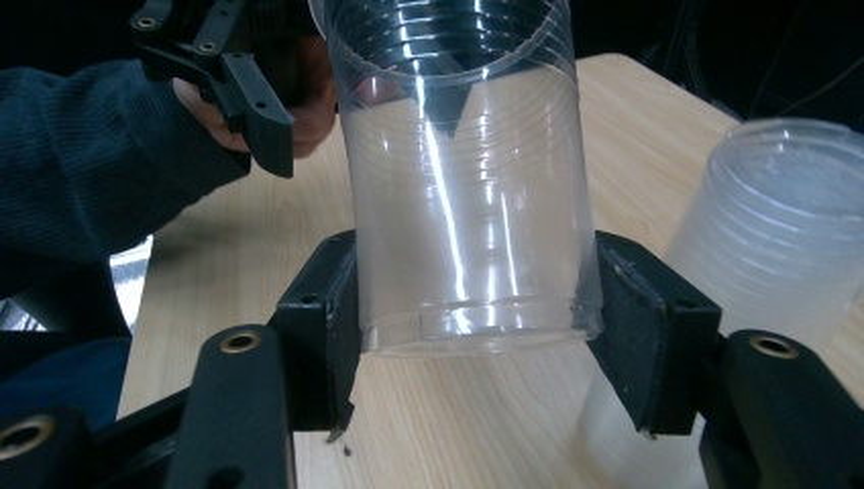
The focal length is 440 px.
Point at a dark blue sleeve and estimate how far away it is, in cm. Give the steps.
Position in the image: (113, 157)
Opposite edges: (112, 64), (125, 247)
Size in pixels = √((125 − 112)² + (247 − 64)²) = 183 px
Actual size ≈ 12.1 cm
Depth = focal length × actual size ÷ size in pixels = 440 × 12.1 ÷ 183 = 29.1 cm
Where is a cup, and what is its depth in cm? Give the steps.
Position in the image: (455, 68)
Opposite edges: (354, 182), (581, 157)
Size in pixels = √((581 − 354)² + (182 − 157)²) = 228 px
Actual size ≈ 4.4 cm
Depth = focal length × actual size ÷ size in pixels = 440 × 4.4 ÷ 228 = 8.5 cm
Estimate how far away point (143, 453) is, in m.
0.06
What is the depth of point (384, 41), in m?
0.08
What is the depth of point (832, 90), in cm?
116.8
